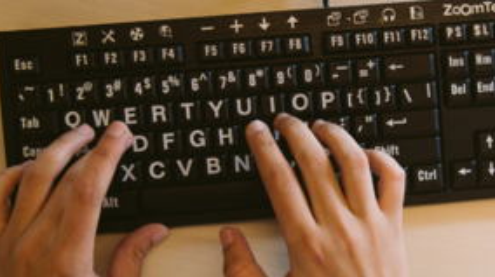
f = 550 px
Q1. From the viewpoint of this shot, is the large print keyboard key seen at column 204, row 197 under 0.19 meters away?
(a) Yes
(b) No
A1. (b) No

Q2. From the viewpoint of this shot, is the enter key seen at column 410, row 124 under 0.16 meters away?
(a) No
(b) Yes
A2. (a) No

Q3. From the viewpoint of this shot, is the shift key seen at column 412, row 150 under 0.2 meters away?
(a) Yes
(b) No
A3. (b) No

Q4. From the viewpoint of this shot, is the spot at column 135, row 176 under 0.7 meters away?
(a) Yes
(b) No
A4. (a) Yes

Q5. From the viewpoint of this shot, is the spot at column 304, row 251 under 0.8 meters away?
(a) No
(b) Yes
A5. (b) Yes

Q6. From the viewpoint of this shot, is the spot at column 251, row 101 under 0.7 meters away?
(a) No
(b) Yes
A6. (b) Yes

